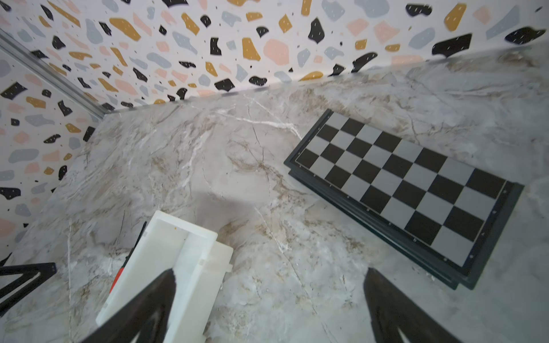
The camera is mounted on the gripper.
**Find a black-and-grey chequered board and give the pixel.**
(x=401, y=178)

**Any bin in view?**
Yes.

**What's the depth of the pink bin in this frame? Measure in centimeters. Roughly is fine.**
No pink bin in view.

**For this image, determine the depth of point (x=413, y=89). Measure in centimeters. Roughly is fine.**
35

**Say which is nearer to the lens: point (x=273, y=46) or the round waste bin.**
Round waste bin not found.

